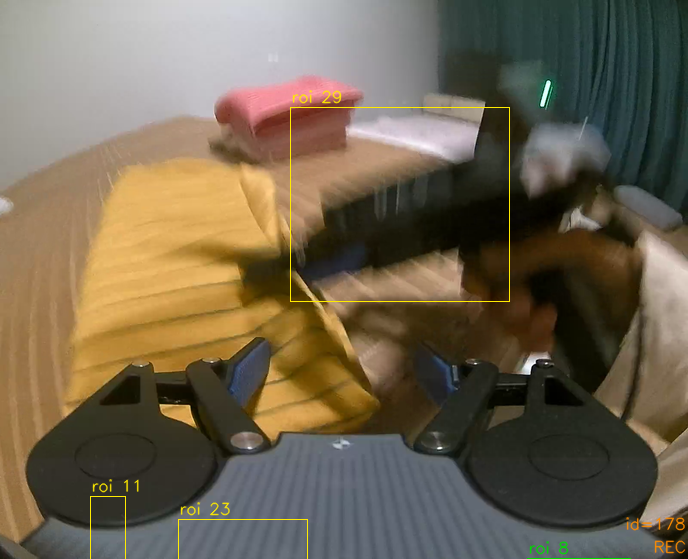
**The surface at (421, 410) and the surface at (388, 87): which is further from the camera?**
The surface at (388, 87).

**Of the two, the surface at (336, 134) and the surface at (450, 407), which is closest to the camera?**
The surface at (450, 407).

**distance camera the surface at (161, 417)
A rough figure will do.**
Approximately 6 cm.

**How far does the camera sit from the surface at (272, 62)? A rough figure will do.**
Approximately 169 cm.

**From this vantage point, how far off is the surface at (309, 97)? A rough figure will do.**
Approximately 52 cm.

